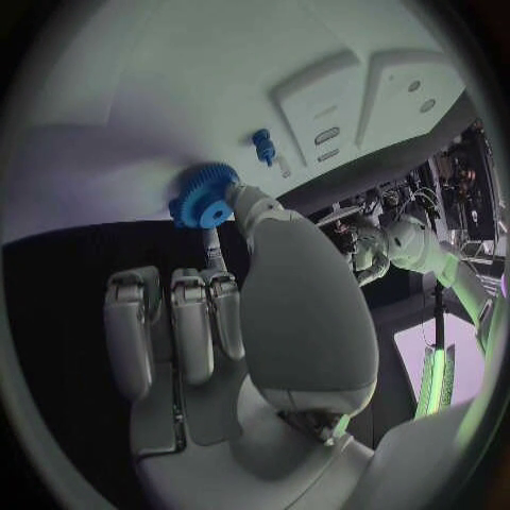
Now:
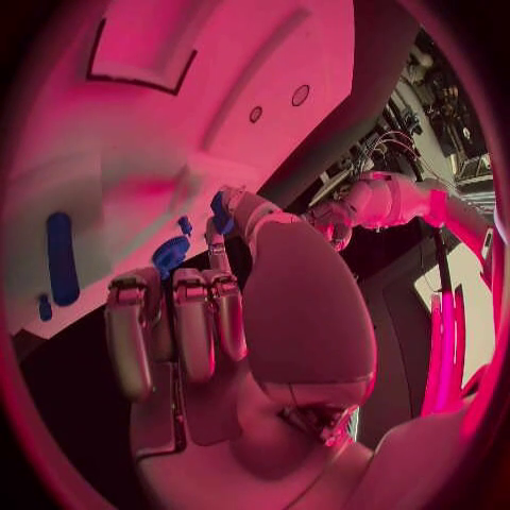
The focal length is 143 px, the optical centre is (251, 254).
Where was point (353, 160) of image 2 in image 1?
[366, 200]
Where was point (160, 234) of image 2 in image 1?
[222, 133]
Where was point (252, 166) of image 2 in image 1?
[356, 136]
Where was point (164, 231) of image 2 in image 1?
[230, 131]
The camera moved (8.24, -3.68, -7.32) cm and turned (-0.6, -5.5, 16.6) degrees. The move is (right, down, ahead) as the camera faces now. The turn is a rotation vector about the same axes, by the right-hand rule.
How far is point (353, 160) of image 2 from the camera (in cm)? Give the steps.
Same point in image 1: (366, 200)
Lens distortion: too large to triangulate
Estimated depth ≈ 104.5 cm
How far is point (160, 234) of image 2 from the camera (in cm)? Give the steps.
Same point in image 1: (222, 133)
Lens distortion: too large to triangulate
Estimated depth ≈ 15.4 cm
